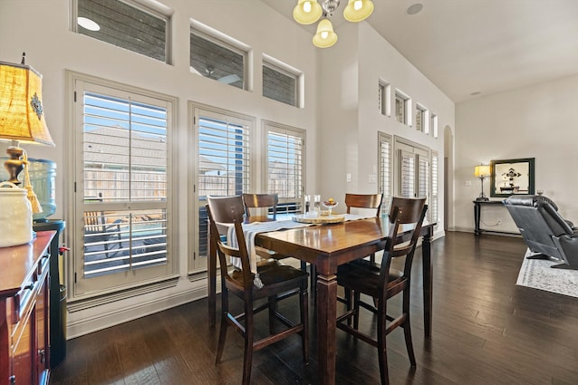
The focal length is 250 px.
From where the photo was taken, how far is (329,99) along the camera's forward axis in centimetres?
385

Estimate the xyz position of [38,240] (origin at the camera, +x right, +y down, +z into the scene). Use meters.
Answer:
(-1.15, 0.22, 1.16)

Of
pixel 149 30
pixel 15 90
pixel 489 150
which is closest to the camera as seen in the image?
pixel 15 90

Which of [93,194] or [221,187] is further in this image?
[221,187]

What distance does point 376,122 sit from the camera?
12.9 feet

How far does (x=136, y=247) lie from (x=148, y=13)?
2.23 m

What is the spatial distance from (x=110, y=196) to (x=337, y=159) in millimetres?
2803

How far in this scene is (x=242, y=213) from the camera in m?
1.40

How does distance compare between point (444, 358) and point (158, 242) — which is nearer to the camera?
point (444, 358)

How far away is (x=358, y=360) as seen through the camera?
1670mm

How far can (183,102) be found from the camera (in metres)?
2.51

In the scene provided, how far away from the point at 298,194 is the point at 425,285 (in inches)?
82.8

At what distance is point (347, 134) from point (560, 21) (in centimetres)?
338

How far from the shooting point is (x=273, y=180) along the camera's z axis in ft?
11.0

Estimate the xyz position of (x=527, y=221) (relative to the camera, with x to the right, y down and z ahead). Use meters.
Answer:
(3.51, 0.42, 3.71)

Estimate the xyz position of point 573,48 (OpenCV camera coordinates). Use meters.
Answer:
(4.84, -2.45, 4.29)

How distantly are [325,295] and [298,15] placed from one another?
208cm

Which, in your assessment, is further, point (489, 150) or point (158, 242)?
point (489, 150)

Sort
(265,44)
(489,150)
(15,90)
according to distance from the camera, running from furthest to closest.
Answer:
(489,150) → (265,44) → (15,90)

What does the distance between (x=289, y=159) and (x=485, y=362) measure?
9.13 ft

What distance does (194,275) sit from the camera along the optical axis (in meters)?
2.61

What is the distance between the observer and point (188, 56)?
255cm

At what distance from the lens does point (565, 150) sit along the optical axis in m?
5.46
